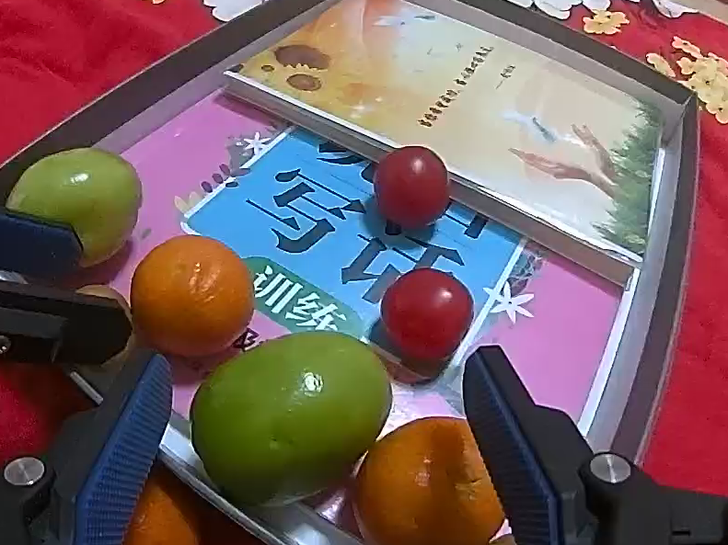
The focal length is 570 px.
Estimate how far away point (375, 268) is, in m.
0.20
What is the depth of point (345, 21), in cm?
31.3
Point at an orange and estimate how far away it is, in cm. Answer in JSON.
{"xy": [427, 506], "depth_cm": 11.7}
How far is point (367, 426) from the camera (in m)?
0.13
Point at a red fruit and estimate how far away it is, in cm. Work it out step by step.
Location: (411, 183)
Edges: (411, 146), (411, 227)
Size in the image = 227 − 146 = 81 px
Real size ≈ 3.0 cm
Distance = focal length × real size ÷ size in the image = 570 × 3.0 ÷ 81 = 21.1 cm
